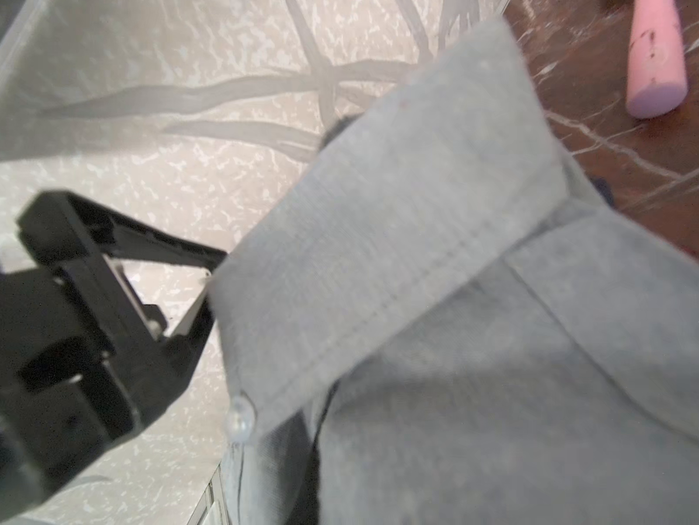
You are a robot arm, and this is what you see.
Q: Of pixel column 126, row 348 and pixel column 690, row 244, is the latter farther from the camera?
A: Yes
Q: What distance is pixel column 318, row 456 from the camera at (m)?
A: 0.079
Q: Determine whether pixel column 682, row 163 is located at a distance greater than 0.09 m from the camera.
A: Yes
Q: Is the camera closer to pixel column 40, row 21 than to pixel column 42, row 394?
A: No
Q: Tell me the distance from the viewpoint to pixel column 496, row 208. Use m.
A: 0.069
